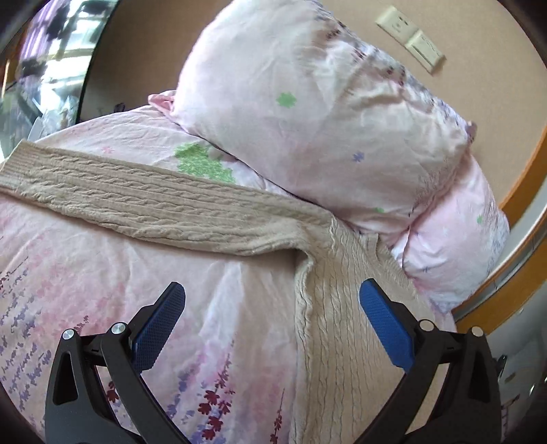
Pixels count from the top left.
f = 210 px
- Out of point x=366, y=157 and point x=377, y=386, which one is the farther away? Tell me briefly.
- I think point x=366, y=157.
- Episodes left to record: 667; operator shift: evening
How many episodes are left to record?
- 667 episodes
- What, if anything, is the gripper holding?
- The gripper's jaws are open and don't appear to be holding anything.
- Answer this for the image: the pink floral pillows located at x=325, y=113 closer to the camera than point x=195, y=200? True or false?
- false
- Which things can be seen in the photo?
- There are pink floral pillows, a floral sheet on a bed, a beige textured cloth, pale wall plates, some wooden trim and a black gripper with blue pads.
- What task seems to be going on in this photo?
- Tidying or making a bed
